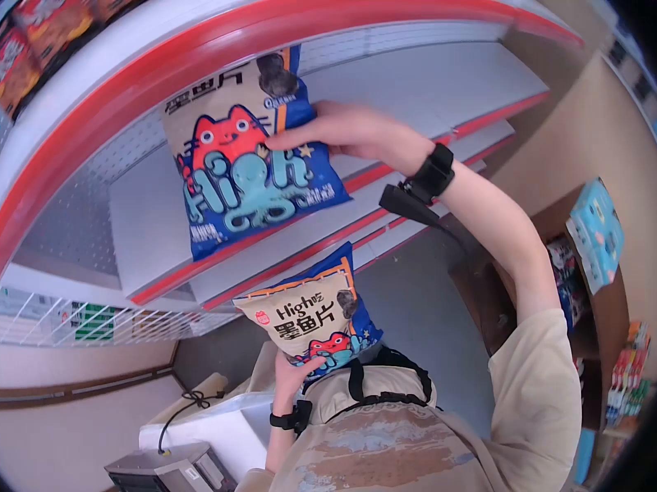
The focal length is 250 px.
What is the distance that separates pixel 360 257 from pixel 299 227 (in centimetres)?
74.3

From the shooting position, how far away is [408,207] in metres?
0.277

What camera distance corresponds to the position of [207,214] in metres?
0.247

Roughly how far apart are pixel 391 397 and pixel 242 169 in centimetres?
47.9

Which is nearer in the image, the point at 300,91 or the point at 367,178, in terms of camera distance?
the point at 300,91

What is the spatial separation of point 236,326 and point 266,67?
1.488 m

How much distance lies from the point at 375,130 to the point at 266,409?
622 millimetres

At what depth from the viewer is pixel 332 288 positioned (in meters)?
0.401

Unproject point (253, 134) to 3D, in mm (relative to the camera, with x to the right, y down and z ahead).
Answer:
(-74, -114, 231)

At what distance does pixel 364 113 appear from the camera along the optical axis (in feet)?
0.733

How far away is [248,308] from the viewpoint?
0.385 m

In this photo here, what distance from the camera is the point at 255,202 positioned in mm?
251

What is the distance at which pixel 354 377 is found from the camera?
0.502 meters

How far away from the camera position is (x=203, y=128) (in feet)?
0.678

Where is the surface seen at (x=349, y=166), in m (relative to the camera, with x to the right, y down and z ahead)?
(0.035, -0.130, 0.403)

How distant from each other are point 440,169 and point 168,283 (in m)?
0.423

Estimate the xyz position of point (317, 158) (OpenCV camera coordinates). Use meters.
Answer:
(-0.010, -0.094, 0.261)

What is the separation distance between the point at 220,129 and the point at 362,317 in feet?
1.282

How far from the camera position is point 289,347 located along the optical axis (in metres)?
0.407
